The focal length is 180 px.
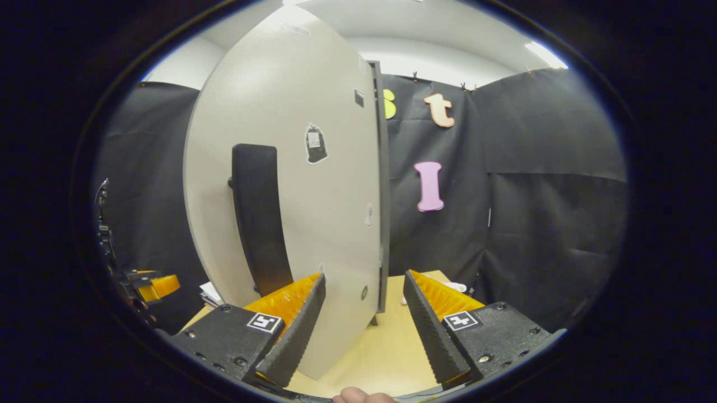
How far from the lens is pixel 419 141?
2.367 feet

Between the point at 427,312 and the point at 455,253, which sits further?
the point at 455,253

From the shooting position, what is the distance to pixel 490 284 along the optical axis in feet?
2.286

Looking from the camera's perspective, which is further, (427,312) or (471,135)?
(471,135)

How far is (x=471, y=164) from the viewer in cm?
72.8

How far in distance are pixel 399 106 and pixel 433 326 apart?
89.5cm

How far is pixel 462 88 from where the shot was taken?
0.695 m

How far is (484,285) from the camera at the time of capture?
73.7 cm

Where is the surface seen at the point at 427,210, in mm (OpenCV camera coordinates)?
(294, 23, 740)

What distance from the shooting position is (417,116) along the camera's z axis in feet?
2.343

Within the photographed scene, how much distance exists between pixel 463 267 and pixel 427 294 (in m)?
0.877

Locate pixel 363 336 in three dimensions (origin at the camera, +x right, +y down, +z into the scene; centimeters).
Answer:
(1.4, 42.2, 38.5)

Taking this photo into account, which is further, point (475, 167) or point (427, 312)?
point (475, 167)

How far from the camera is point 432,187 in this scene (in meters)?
0.730

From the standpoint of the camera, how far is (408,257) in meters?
0.753

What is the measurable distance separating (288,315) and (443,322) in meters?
0.086

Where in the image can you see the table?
(386, 347)

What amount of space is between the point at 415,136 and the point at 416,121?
0.092 meters

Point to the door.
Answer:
[313, 196]
